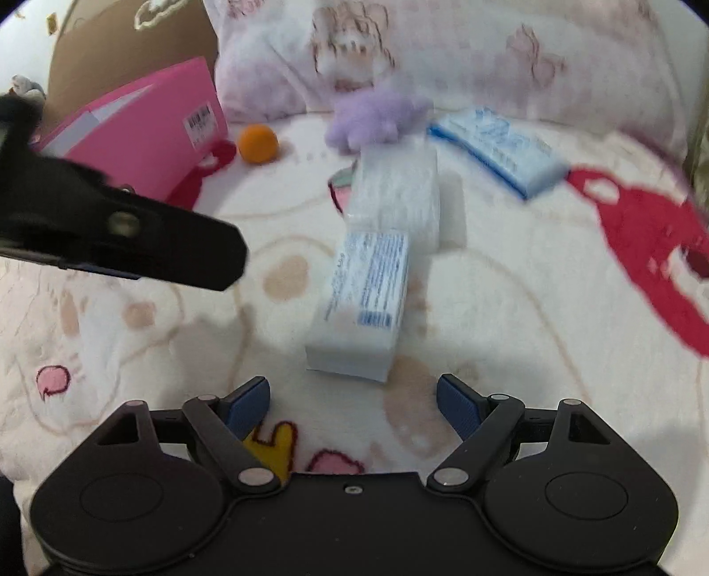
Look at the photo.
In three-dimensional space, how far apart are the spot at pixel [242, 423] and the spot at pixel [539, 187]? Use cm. 27.0 centimeters
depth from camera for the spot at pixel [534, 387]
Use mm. 144 millimeters
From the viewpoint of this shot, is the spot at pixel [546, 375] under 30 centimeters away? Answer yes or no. Yes
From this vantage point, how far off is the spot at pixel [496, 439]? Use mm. 69 millimeters
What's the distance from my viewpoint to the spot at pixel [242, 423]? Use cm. 10.3 centimeters
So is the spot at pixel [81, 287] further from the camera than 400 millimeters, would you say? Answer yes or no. No
